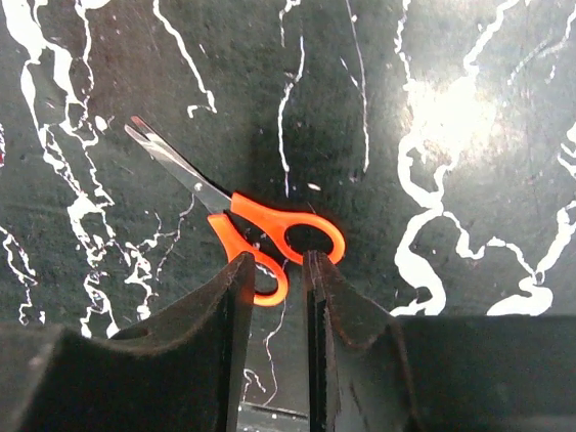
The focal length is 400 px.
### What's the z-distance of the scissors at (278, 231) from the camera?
Roughly 0.156 m from the viewpoint.

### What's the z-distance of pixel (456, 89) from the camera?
Roughly 0.121 m from the viewpoint.

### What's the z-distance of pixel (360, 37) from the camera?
Roughly 0.118 m from the viewpoint.

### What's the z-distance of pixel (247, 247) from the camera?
Roughly 0.162 m from the viewpoint.

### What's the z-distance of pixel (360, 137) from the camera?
Roughly 0.133 m from the viewpoint.

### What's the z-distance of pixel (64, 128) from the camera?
Roughly 0.148 m from the viewpoint.

